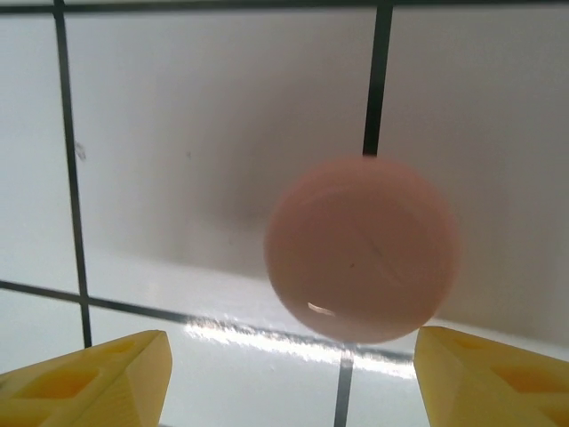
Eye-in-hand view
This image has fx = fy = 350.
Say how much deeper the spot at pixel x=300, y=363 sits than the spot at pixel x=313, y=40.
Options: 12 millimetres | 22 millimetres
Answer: 22 millimetres
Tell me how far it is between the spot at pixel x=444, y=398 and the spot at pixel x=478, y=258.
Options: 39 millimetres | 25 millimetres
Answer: 39 millimetres
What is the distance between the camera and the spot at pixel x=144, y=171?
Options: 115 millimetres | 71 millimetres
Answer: 115 millimetres
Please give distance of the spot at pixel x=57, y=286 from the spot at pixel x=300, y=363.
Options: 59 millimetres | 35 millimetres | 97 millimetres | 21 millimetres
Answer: 97 millimetres
